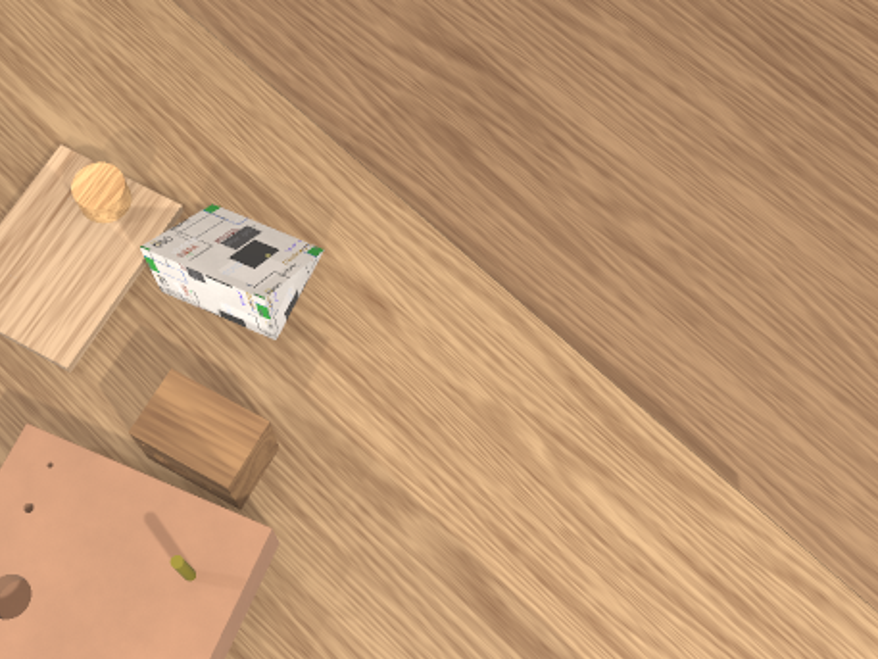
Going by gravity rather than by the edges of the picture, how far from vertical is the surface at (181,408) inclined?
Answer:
90 degrees.
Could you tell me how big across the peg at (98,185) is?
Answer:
46 mm.
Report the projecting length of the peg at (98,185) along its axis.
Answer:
26 mm.
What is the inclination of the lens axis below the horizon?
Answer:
67 degrees.
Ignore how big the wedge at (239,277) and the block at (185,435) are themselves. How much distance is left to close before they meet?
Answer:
77 mm.
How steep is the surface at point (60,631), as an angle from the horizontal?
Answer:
0 degrees.
